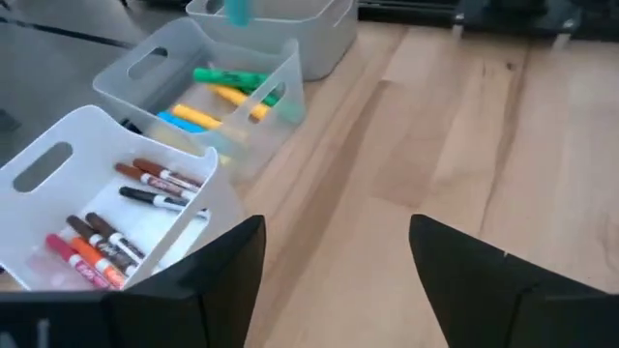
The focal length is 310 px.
How far must the jaws travel forward to reach the level of the yellow marker located at (233, 95) (centimeters)? Digits only.
Answer: 28.8
Does the yellow marker located at (233, 95) lie on the left-hand or right-hand side of the gripper?
Answer: left
Estimate the left/right move needed to align the gripper with the white plastic bin located at (78, 189). (Unit: centimeters) Digits only. Count right as positive.
Answer: -25.4
The yellow marker located at (233, 95): how far above or below the gripper axis, as the wrist camera sees it (centimeters)? Digits only. Use signs: + is down.
Answer: -1.9
